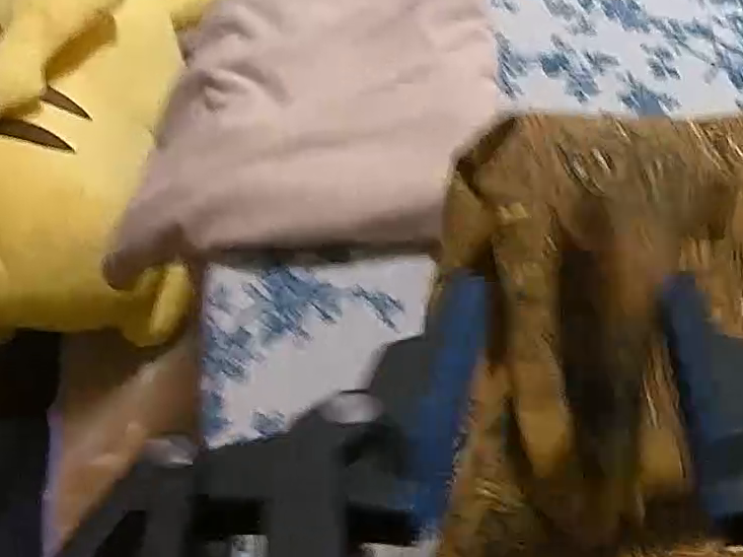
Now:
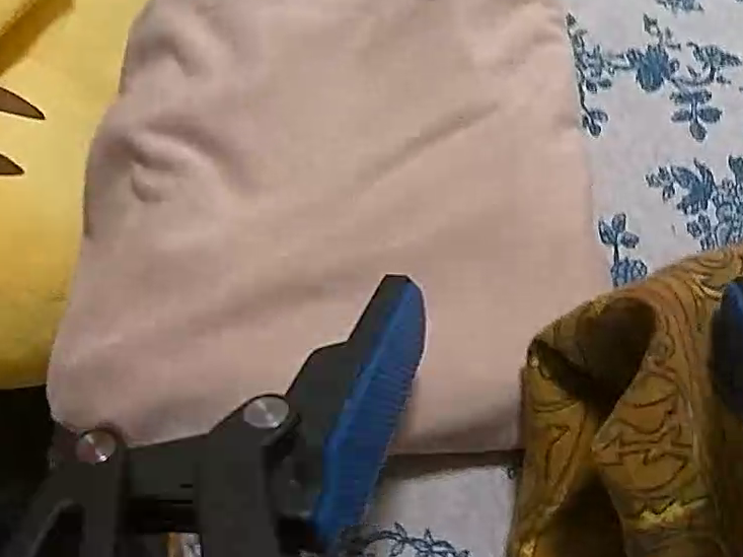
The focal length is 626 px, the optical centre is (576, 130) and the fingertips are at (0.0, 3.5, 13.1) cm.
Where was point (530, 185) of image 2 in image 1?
[459, 102]
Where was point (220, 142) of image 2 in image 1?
[266, 76]
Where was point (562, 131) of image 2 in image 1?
[483, 80]
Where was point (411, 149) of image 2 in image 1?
[388, 83]
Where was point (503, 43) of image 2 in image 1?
[451, 36]
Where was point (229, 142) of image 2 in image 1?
[272, 76]
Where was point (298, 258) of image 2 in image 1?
[313, 130]
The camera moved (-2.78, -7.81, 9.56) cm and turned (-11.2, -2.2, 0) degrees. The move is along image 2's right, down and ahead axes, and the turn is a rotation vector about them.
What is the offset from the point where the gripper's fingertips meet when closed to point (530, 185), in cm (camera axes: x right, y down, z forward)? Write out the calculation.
Same point in image 1: (459, 102)
Lens distortion: small
Corrected for the turn = (459, 102) rotated by (11.2, 2.2, 0) degrees = (481, -23)
Shift in y = -23 − 185 = -208 px
Pixels from centre = -23 − 130 = -153 px
Depth = (focal length × move down − pixels from centre × move ahead) / shift = (626 × (-7.81) − (-153) × 9.56) / (-208) = (-4889.06 − (-1462.68)) / (-208) = -3426.38 / (-208) = 16.5 cm
Right of the camera = (x − centre x) × depth / focal length = (530 − 576) × 16.5 / 626 = -1.2 cm
Down from the camera = (y − centre y) × depth / focal length = (185 − 130) × 16.5 / 626 = 1.4 cm
From the fingertips = (right, down, depth) − fingertips = (-1.2, 1.4, 16.5) − (0.0, 3.5, 13.1) = (-1.2, -2.1, 3.4) cm
If I closed now, would that point be between the fingertips? no
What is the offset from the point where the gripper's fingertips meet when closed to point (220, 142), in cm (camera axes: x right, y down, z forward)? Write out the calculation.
Same point in image 1: (266, 76)
Lens distortion: large, but it has little effect on this depth
Corrected for the turn = (266, 76) rotated by (11.2, 2.2, 0) degrees = (285, -49)
Shift in y = -49 − 142 = -191 px
Pixels from centre = -49 − 130 = -179 px
Depth = (focal length × move down − pixels from centre × move ahead) / shift = (626 × (-7.81) − (-179) × 9.56) / (-191) = (-4889.06 − (-1711.24)) / (-191) = -3177.82 / (-191) = 16.6 cm
Right of the camera ≈ -10.7 cm
Down from the camera ≈ 0.4 cm
From the fingertips = (right, down, depth) − fingertips = (-10.7, 0.4, 16.6) − (0.0, 3.5, 13.1) = (-10.7, -3.1, 3.5) cm
If I closed now, would that point be between the fingertips? no
